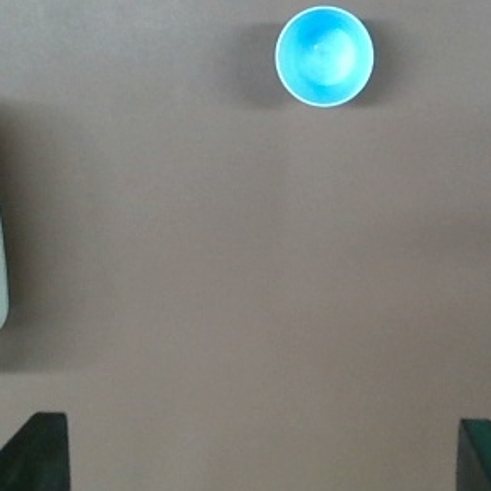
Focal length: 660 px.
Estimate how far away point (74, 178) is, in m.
0.628
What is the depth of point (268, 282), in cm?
64.8
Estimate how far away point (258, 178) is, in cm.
62.6
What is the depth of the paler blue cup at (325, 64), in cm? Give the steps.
Physical size ≈ 8.2 cm
Opposite edges: (325, 5), (325, 106)
Size in pixels = 106 - 5 = 101 px
Depth = focal length * physical size / size in pixels = 660 * 8.2 / 101 = 53.6 cm
